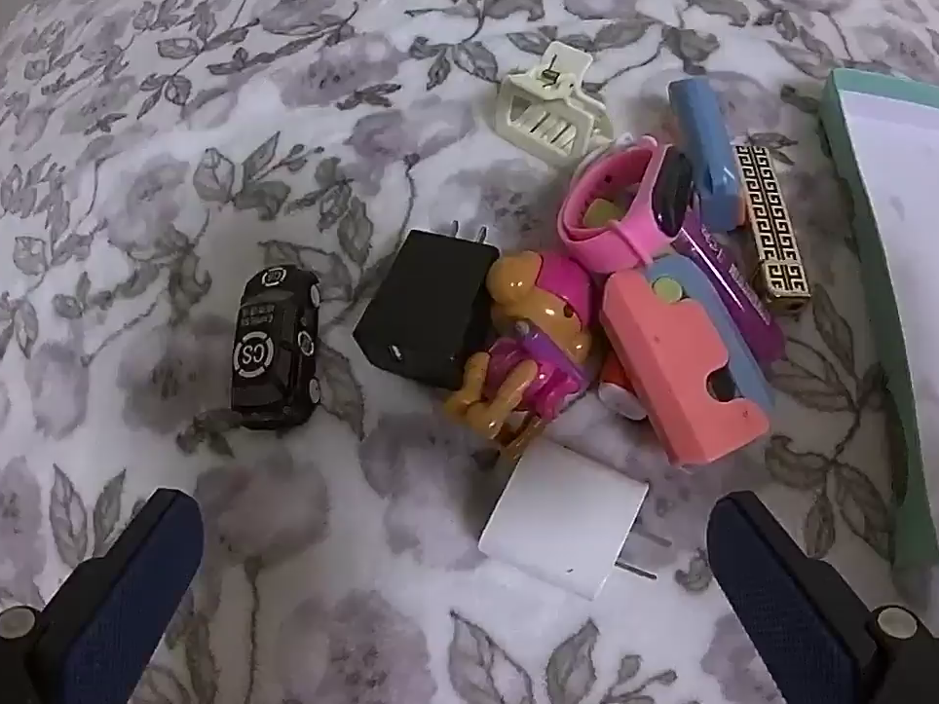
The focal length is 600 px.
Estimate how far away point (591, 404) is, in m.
0.216
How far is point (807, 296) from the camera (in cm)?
20.4
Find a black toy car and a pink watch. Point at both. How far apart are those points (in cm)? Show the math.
Black toy car: at (278, 312), depth ≈ 22.8 cm
Pink watch: at (657, 171), depth ≈ 18.3 cm
Offset across the image ≈ 14.2 cm
Depth offset = 22.8 − 18.3 = 4.5 cm
Straight-line distance = √(offset across the image² + depth offset²) = √(14.2² + 4.5²) = 14.9 cm
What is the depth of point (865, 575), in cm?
16.6
